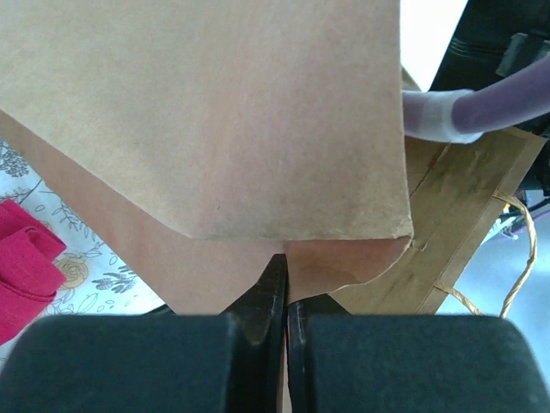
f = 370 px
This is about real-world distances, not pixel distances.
The spot at pixel x=197, y=391 to the spot at pixel x=88, y=237, how far?
~331 millimetres.
Determine whether the spot at pixel x=477, y=169 is located at a distance greater than 300 millimetres from the camera.
No.
Need depth of the spot at pixel x=88, y=237 from the camera.
~323 millimetres.
Depth estimate for the spot at pixel x=426, y=268, please.
~207 millimetres.
Which one is closer to the lens, the spot at pixel x=197, y=391 or the spot at pixel x=438, y=50, in this image?
The spot at pixel x=197, y=391.
Compute the norm of the vector from the spot at pixel x=438, y=50 to the spot at pixel x=426, y=268.
~135 millimetres.
